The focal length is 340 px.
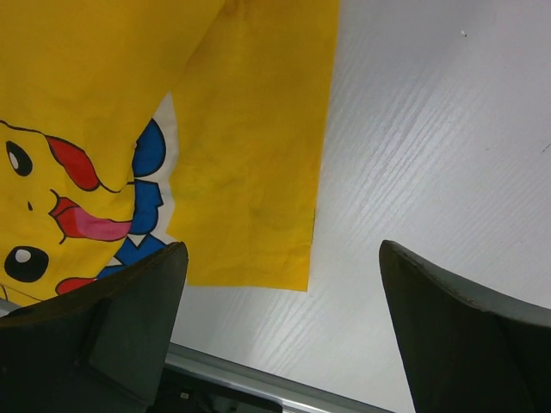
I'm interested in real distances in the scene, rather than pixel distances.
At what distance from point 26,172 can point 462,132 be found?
258mm

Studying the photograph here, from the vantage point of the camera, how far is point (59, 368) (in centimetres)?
6.6

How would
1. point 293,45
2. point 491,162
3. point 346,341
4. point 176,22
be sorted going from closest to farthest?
point 176,22
point 293,45
point 491,162
point 346,341

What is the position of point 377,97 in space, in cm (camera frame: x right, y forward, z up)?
(5.3, 18.3, 6.0)

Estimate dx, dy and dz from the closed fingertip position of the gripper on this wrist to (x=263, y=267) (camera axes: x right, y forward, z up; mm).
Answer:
(-13, 96, -25)

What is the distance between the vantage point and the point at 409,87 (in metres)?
0.179

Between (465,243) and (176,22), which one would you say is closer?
(176,22)

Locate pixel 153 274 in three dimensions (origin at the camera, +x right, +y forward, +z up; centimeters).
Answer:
(-4.2, 11.2, -2.3)

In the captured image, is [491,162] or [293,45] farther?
[491,162]

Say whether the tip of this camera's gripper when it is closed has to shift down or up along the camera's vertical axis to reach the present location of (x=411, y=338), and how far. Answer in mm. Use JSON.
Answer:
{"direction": "down", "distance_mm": 25}

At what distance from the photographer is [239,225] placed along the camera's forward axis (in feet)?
0.750

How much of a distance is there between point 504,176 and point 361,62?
0.114m

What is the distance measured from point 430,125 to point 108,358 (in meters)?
0.186

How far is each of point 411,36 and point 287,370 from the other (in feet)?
0.918

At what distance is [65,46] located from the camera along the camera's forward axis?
156 millimetres

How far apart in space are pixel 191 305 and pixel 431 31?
9.69 inches

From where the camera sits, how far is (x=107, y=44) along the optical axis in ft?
0.512

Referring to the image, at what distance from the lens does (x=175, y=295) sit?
5.30 inches

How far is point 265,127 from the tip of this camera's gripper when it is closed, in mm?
79

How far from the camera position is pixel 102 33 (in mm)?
154

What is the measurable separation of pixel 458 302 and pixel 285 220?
0.149 meters

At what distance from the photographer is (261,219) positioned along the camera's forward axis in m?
0.225

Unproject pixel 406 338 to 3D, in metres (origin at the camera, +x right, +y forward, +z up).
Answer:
(0.044, 0.117, -0.046)

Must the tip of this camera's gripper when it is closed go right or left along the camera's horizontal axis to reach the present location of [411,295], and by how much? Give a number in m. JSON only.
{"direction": "right", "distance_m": 0.043}

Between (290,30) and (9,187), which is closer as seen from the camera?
(290,30)

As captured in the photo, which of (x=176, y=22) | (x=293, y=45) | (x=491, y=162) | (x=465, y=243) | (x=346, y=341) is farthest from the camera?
(x=346, y=341)

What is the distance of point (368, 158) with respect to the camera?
20.0cm
